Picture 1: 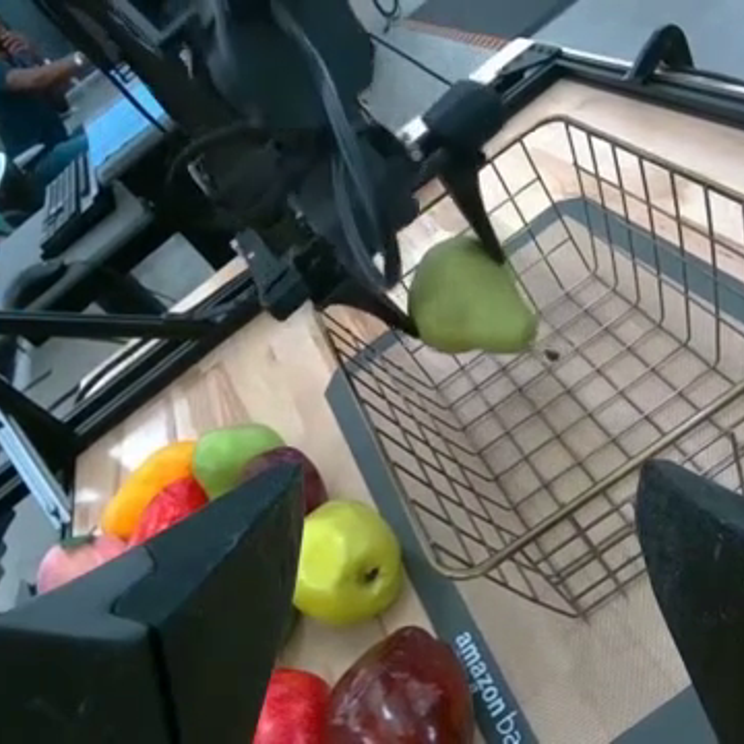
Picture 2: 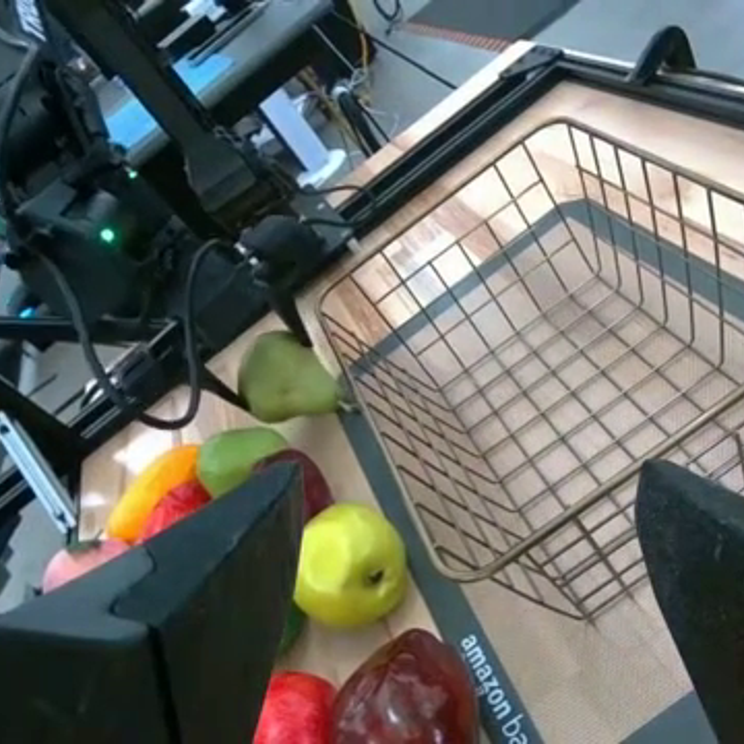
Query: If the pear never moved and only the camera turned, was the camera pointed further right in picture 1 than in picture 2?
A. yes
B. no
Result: B
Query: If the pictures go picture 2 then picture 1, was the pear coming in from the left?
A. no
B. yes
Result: B
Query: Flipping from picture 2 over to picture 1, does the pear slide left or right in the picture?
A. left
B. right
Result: B
